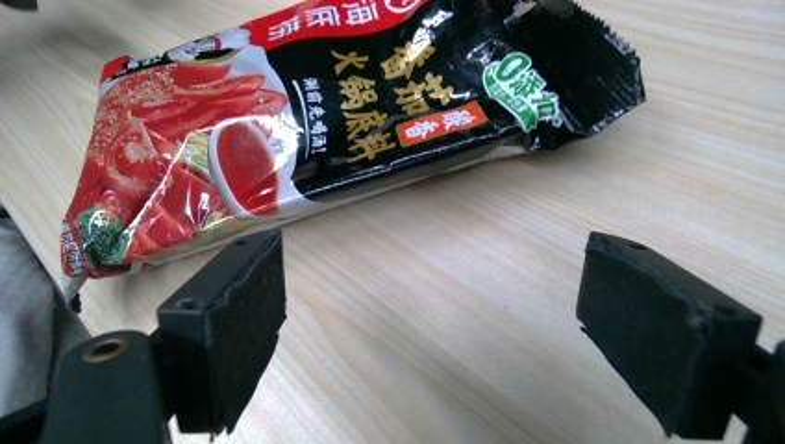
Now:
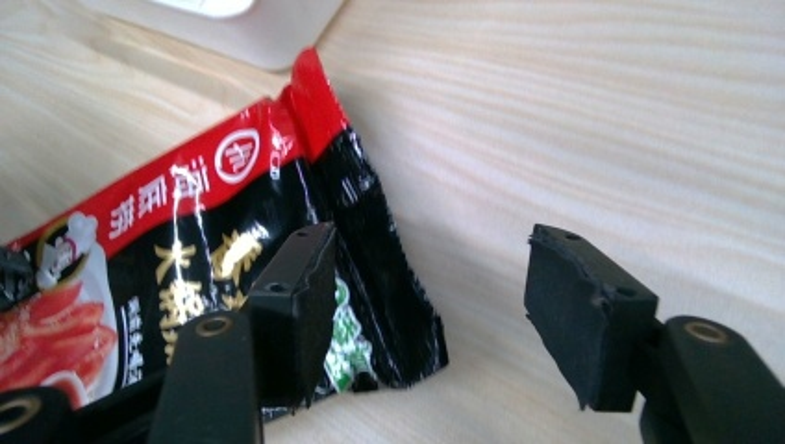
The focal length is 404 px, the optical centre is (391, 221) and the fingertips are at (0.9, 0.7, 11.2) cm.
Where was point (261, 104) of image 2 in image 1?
out of view
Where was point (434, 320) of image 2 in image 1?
[632, 61]
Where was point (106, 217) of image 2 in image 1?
[262, 29]
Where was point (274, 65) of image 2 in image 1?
out of view
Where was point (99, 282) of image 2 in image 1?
[258, 66]
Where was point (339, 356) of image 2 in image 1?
[526, 100]
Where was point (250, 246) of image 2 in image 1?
[422, 50]
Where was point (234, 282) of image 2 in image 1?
[406, 76]
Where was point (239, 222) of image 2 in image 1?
[411, 36]
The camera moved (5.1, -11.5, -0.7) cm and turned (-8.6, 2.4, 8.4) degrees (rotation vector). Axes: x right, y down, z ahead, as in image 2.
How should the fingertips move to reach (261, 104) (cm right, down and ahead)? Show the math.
Same point in image 1: out of view, so can't triangulate
Depth by eye ≈ 19.4 cm
Right of the camera = (x − centre x) × depth ÷ focal length = (261 − 391) × 19.4 ÷ 404 = -6.2 cm
Down from the camera = (y − centre y) × depth ÷ focal length = (104 − 221) × 19.4 ÷ 404 = -5.6 cm
Offset = (right, down, depth) − fingertips = (-6.2, -5.6, 19.4) − (0.9, 0.7, 11.2) = (-7.1, -6.3, 8.2) cm
Would the fingertips close on that exact spot? no
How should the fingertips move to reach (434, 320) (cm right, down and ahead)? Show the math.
Same point in image 1: (632, 61)
Lens distortion: small
Without the rotation = (632, 61) rotated by (8.6, -2.4, -8.4) degrees = (596, -45)
Shift in y = -45 − 320 = -365 px
Pixels from centre = -45 − 221 = -266 px
Depth = (focal length × move down − pixels from centre × move ahead) ÷ shift = (404 × (-11.5) − (-266) × (-0.7)) ÷ (-365) = (-4646 − 186.2) ÷ (-365) = -4832.2 ÷ (-365) = 13.2 cm
Right of the camera = (x − centre x) × depth ÷ focal length = (434 − 391) × 13.2 ÷ 404 = 1.4 cm
Down from the camera = (y − centre y) × depth ÷ focal length = (320 − 221) × 13.2 ÷ 404 = 3.2 cm
Offset = (right, down, depth) − fingertips = (1.4, 3.2, 13.2) − (0.9, 0.7, 11.2) = (0.5, 2.5, 2.0) cm
Would the fingertips close on that exact spot? no
